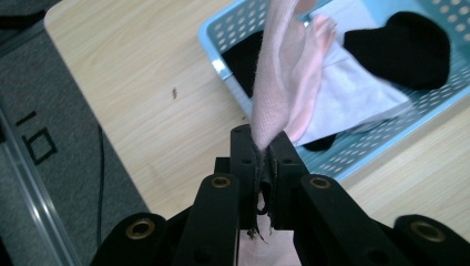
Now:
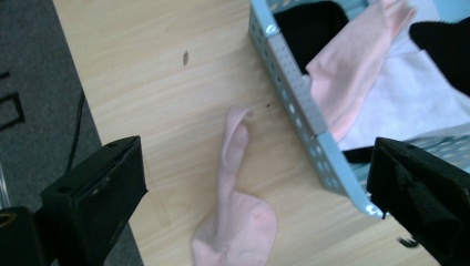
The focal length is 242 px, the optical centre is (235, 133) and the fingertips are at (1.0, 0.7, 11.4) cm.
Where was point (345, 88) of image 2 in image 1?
[294, 98]
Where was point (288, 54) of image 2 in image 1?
[237, 85]
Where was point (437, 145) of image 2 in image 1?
[377, 127]
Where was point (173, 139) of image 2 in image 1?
[177, 157]
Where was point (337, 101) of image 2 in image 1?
[290, 109]
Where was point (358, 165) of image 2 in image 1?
[320, 152]
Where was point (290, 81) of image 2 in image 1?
[242, 104]
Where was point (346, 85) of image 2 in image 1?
[295, 96]
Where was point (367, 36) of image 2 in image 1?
[304, 55]
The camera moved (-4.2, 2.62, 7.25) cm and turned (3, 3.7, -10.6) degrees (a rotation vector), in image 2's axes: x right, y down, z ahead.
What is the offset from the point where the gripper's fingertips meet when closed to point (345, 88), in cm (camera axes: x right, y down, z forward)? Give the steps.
Same point in image 1: (294, 98)
Lens distortion: small
With the camera's turn undone = (294, 98) rotated by (-3, -3.7, 10.6) degrees = (282, 121)
Disparity in x = 282 - 345 = -63 px
Pixels from centre = 282 - 235 = 47 px
Depth = (focal length * move right - pixels from centre * move ahead) / disparity = (242 * (-4.2) - 47 * 7.25) / (-63) = (-1016.4 - 340.75) / (-63) = -1357.15 / (-63) = 21.5 cm
Right of the camera ≈ 10.0 cm
Down from the camera ≈ -4.0 cm
From the fingertips = (right, down, depth) - fingertips = (10.0, -4.0, 21.5) - (1.0, 0.7, 11.4) = (9.0, -4.7, 10.1) cm
Would closing now pinch that exact spot? no
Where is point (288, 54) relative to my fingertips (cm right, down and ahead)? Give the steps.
Same point in image 1: (237, 85)
Lens distortion: small
With the camera's turn undone = (237, 85) rotated by (-3, -3.7, 10.6) degrees = (229, 98)
Disparity in x = 229 - 288 = -59 px
Pixels from centre = 229 - 235 = -6 px
Depth = (focal length * move right - pixels from centre * move ahead) / disparity = (242 * (-4.2) - (-6) * 7.25) / (-59) = (-1016.4 - (-43.5)) / (-59) = -972.9 / (-59) = 16.5 cm
Right of the camera = (x - centre x) * depth / focal length = (288 - 235) * 16.5 / 242 = 3.6 cm
Down from the camera = (y - centre y) * depth / focal length = (54 - 133) * 16.5 / 242 = -5.4 cm
From the fingertips = (right, down, depth) - fingertips = (3.6, -5.4, 16.5) - (1.0, 0.7, 11.4) = (2.6, -6.1, 5.1) cm
Would closing now pinch that exact spot? no
